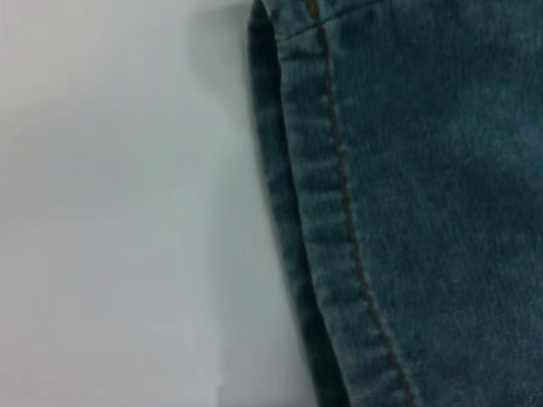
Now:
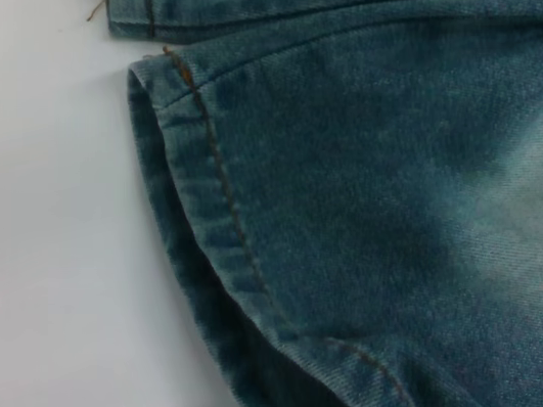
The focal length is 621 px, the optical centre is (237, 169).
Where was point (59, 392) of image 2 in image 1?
[149, 305]
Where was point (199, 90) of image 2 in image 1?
[324, 25]
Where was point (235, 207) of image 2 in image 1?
[342, 148]
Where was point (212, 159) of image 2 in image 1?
[325, 97]
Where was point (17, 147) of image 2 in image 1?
[134, 67]
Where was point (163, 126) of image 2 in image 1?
[281, 58]
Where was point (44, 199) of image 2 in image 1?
[154, 120]
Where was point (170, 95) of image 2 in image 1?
[294, 27]
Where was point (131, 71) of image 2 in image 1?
out of view
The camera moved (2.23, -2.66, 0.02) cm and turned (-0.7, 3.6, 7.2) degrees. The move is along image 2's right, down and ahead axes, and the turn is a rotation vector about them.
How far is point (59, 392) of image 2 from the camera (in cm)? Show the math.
Same point in image 1: (149, 305)
Lens distortion: small
Without the rotation = (149, 305) rotated by (0.7, -3.6, -7.2) degrees = (127, 311)
Disparity in y = 311 - 392 = -81 px
Pixels from centre = 311 - 169 = 142 px
Depth = (focal length * move down - pixels from centre * move ahead) / disparity = (621 * (-2.66) - 142 * 0.02) / (-81) = (-1651.86 - 2.84) / (-81) = -1654.7 / (-81) = 20.4 cm
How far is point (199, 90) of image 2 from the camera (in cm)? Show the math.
Same point in image 1: (324, 25)
Lens distortion: small
Without the rotation = (324, 25) rotated by (0.7, -3.6, -7.2) degrees = (266, 11)
Disparity in y = 11 - 90 = -79 px
Pixels from centre = 11 - 169 = -158 px
Depth = (focal length * move down - pixels from centre * move ahead) / disparity = (621 * (-2.66) - (-158) * 0.02) / (-79) = (-1651.86 - (-3.16)) / (-79) = -1648.7 / (-79) = 20.9 cm
